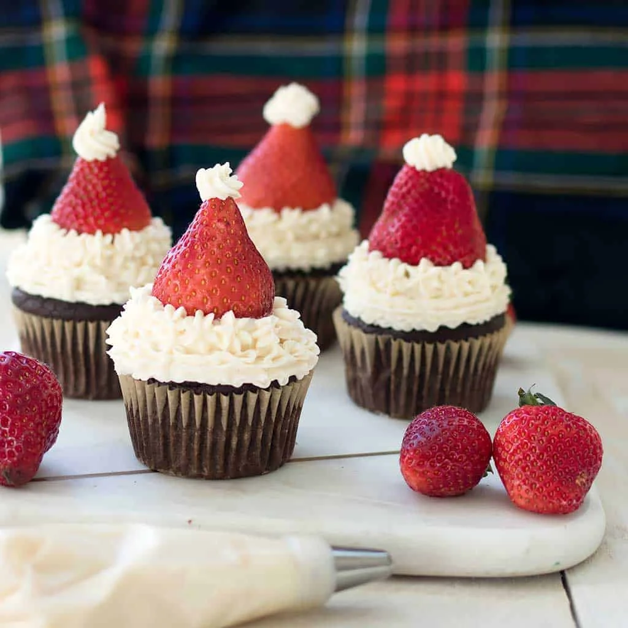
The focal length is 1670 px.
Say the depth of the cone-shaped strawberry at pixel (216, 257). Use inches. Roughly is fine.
23 in
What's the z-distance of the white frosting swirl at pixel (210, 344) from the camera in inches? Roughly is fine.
23 in
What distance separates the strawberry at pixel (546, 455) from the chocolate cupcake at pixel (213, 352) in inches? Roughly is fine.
5 in
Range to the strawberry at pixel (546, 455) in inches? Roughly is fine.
22 in
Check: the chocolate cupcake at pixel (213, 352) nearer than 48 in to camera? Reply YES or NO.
YES
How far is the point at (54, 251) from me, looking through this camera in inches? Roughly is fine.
26 in
